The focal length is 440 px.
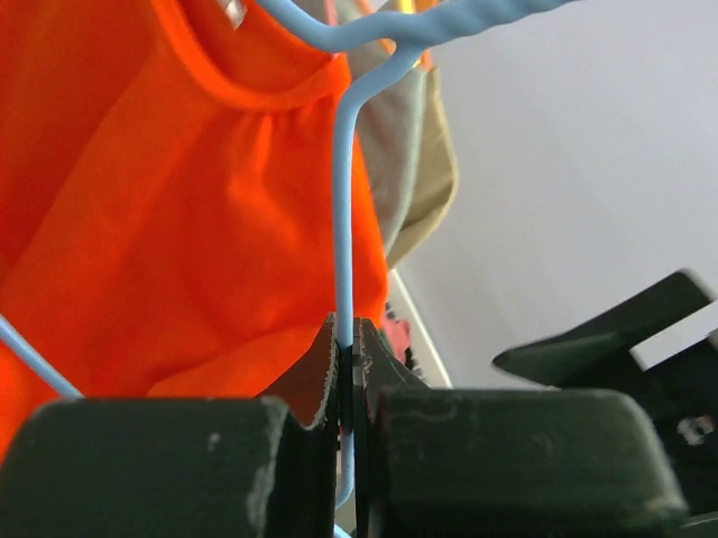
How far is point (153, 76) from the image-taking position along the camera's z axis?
10.50 inches

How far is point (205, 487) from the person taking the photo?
0.030 metres

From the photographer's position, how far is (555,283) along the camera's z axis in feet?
2.404

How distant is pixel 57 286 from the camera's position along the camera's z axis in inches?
12.64

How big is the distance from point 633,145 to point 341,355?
717 mm

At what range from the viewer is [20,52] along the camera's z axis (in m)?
0.325

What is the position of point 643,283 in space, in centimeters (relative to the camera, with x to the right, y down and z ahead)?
(43.6, 1.8, 67.1)

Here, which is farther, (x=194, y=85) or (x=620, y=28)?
(x=620, y=28)

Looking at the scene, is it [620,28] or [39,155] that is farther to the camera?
[620,28]

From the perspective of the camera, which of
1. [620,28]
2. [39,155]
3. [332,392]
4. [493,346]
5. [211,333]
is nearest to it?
[332,392]

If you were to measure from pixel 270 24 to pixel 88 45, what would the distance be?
0.144 m

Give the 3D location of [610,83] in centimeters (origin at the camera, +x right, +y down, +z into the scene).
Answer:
(38.0, -28.5, 66.0)

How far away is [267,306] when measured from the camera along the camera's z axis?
26.8 centimetres

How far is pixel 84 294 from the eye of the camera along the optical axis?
320 mm

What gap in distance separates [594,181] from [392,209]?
54.6 cm

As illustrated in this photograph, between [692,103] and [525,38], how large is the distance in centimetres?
26.3

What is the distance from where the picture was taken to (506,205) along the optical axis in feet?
2.484

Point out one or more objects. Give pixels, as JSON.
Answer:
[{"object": "hanger", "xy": [342, 225]}]
